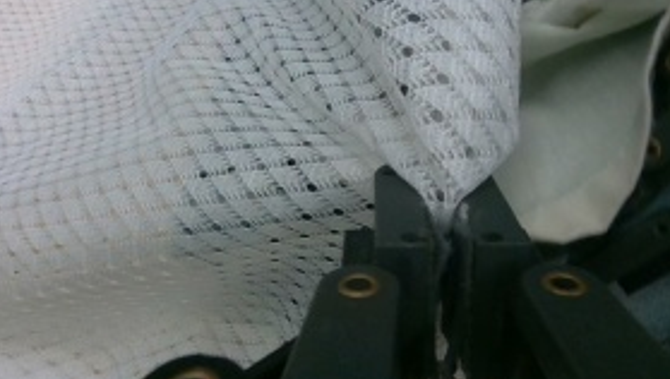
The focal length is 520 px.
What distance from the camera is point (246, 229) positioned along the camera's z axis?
0.385 feet

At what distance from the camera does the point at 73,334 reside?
167mm

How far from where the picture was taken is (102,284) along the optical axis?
5.64 inches

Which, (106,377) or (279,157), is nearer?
(279,157)

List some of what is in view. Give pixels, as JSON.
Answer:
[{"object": "mesh bag", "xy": [238, 118]}]

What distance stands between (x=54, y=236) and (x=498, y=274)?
0.380 ft

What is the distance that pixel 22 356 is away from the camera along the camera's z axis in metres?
0.175

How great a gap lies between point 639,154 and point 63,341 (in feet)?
0.565

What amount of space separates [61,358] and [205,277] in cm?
7.0

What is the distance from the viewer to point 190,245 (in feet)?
0.404

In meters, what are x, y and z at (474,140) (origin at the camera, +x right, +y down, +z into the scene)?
(0.025, -0.009, 0.089)

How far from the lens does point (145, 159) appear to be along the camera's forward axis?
5.02 inches

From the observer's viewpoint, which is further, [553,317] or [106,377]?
[106,377]

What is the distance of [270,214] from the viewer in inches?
4.44

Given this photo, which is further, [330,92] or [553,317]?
[330,92]

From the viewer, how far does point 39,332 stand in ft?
0.552

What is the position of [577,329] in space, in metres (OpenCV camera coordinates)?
(0.029, 0.017, 0.060)
